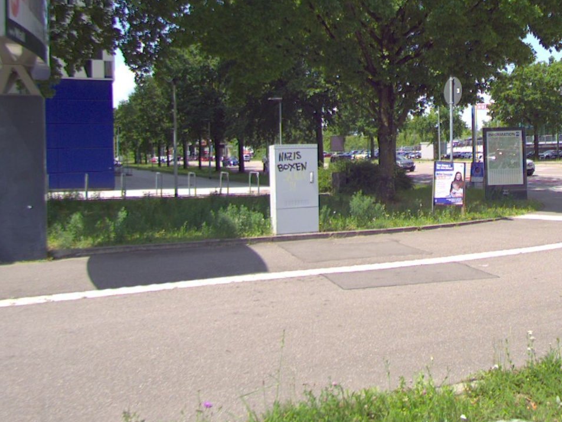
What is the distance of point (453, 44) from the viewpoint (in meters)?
17.1

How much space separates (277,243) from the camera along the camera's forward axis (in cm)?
930

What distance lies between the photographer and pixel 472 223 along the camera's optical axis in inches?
453

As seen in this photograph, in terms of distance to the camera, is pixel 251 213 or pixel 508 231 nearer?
pixel 508 231

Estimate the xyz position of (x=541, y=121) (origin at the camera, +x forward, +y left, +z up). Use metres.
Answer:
(61.57, -28.98, 9.41)

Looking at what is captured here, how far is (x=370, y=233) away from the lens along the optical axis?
1018 centimetres

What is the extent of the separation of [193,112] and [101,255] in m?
45.6

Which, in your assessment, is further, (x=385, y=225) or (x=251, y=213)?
(x=251, y=213)

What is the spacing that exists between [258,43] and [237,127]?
109 feet

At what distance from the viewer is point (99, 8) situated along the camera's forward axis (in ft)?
54.3

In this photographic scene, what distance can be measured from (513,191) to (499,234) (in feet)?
26.1

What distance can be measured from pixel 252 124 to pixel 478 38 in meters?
32.8

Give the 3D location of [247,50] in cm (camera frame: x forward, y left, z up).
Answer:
(1522, 88, 401)

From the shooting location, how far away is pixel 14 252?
333 inches

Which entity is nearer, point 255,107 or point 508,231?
point 508,231

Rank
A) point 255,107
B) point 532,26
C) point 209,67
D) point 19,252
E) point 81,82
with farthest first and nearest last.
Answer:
point 209,67 > point 255,107 > point 81,82 > point 532,26 > point 19,252

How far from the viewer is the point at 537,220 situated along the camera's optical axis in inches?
476

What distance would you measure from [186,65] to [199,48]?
3868 cm

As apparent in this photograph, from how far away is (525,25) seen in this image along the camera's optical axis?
14.7m

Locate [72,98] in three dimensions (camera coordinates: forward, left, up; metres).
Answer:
(26.98, 9.03, 4.78)

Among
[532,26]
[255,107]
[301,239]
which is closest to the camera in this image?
[301,239]

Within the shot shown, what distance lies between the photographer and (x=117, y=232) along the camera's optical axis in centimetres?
935

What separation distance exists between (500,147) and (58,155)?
1882 cm
